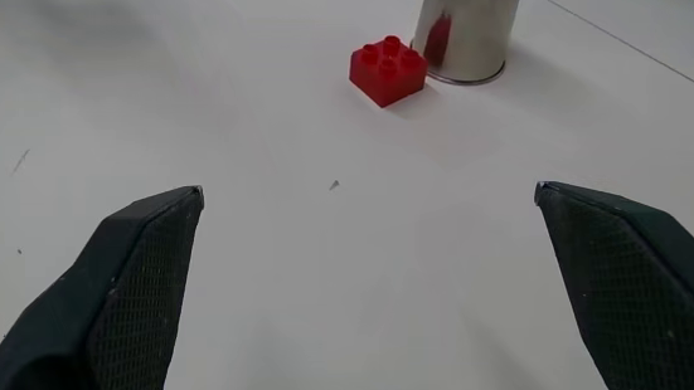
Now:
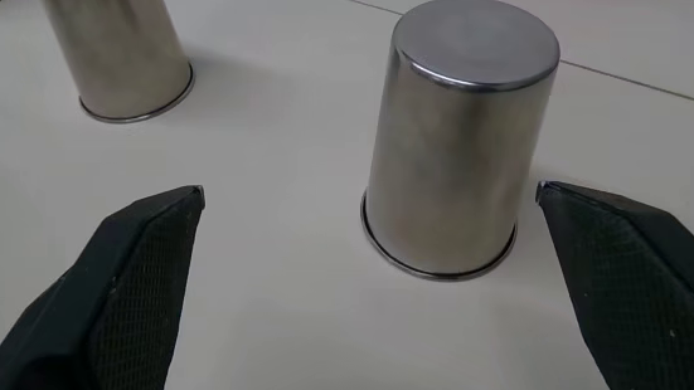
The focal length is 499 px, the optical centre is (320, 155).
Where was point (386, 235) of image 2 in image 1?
hidden
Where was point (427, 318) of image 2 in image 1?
hidden
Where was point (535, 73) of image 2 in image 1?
moved
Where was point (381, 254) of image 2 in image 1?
hidden
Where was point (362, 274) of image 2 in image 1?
hidden
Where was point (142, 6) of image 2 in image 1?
out of view
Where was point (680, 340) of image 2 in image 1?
on the gripper
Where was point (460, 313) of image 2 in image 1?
hidden
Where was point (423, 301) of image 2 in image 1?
hidden
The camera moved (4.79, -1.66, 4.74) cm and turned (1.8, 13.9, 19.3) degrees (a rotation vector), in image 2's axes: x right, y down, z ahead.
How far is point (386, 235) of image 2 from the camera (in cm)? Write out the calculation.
Same point in image 1: hidden, so can't triangulate
Estimated depth ≈ 18.7 cm
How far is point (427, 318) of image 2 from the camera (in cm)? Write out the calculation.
Same point in image 1: hidden, so can't triangulate
Estimated depth ≈ 16.7 cm
